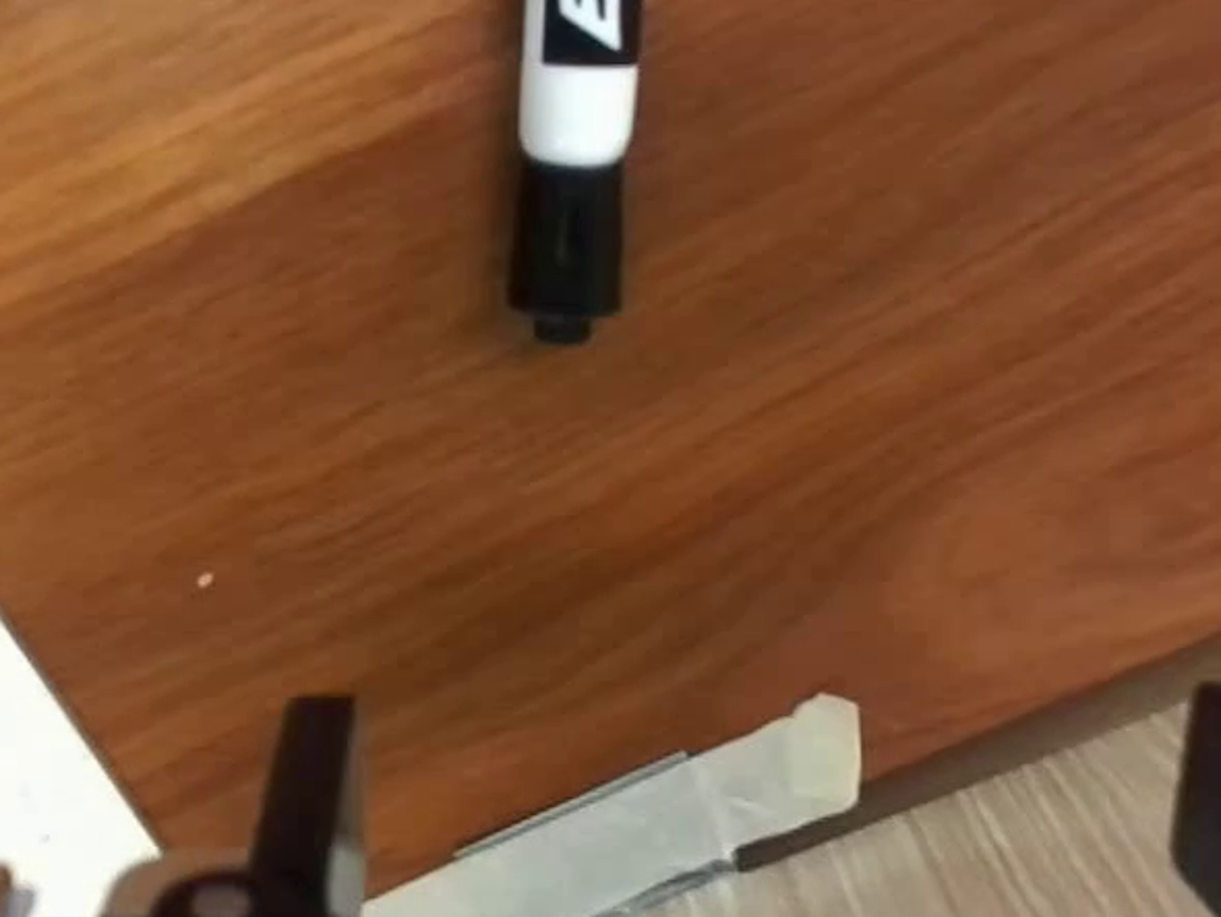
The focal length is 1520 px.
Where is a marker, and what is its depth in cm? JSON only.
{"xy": [588, 25], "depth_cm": 21.1}
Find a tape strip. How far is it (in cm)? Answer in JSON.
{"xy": [619, 843], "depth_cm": 28.7}
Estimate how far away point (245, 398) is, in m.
0.246
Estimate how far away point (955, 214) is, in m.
0.243
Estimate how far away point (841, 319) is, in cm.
24.9
